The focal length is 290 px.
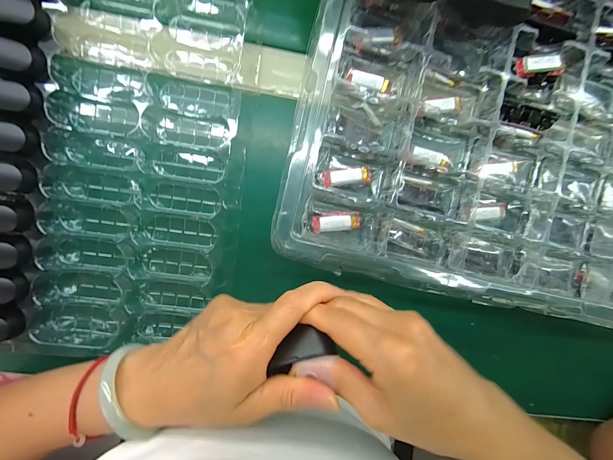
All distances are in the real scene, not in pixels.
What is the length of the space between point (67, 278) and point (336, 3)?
1.114 ft

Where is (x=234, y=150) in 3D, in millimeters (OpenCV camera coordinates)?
(-68, -75, 273)

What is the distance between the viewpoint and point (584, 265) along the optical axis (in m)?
0.285

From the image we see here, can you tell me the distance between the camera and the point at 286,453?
0.189m

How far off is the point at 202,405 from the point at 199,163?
0.656 feet

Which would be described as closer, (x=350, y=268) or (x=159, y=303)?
(x=350, y=268)

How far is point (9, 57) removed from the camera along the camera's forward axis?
0.223 meters

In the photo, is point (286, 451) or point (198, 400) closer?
point (198, 400)

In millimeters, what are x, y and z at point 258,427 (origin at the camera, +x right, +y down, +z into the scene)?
(-33, 136, 200)

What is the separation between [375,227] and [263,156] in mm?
127

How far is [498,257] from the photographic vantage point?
0.282 m

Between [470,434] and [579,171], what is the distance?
0.912ft

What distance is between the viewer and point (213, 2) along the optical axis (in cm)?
26.9

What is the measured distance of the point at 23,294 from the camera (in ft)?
0.814

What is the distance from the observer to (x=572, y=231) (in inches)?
11.28

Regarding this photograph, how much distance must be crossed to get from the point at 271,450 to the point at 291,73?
1.017 feet

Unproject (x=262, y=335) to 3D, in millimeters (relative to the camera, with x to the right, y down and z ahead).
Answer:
(-26, 62, 170)

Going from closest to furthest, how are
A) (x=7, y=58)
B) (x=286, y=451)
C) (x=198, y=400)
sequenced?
(x=198, y=400) < (x=286, y=451) < (x=7, y=58)

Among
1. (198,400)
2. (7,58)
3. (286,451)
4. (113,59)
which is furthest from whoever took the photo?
(113,59)

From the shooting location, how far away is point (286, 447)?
0.629 ft

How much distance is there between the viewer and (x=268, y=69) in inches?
10.81

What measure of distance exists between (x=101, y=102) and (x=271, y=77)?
6.09 inches

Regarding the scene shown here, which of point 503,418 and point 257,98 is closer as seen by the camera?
point 503,418
